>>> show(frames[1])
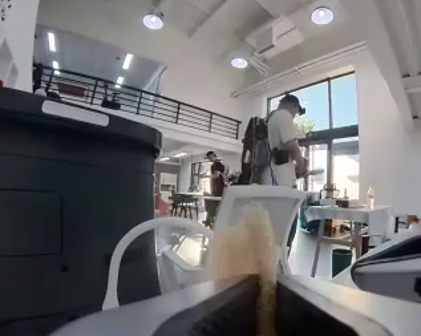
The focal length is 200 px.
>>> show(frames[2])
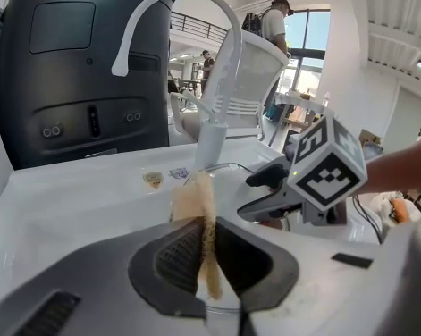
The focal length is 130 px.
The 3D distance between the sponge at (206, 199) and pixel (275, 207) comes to 0.12 m.
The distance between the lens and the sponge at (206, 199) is 0.10 m.
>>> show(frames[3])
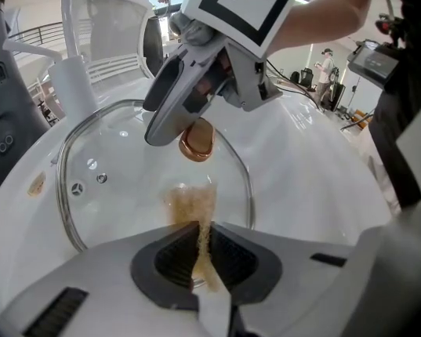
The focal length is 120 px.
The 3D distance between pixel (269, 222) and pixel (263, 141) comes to 0.17 m.
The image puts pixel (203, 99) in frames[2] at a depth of 0.58 m.
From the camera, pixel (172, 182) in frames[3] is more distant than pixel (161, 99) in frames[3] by 0.11 m.
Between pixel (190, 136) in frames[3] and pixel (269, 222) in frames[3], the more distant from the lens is pixel (269, 222) in frames[3].
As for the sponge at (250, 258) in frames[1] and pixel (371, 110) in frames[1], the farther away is pixel (371, 110) in frames[1].
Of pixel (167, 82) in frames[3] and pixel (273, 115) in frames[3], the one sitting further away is pixel (273, 115) in frames[3].
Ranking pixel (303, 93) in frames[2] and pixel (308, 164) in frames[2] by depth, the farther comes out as pixel (303, 93) in frames[2].
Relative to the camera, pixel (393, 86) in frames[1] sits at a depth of 1.86 m.
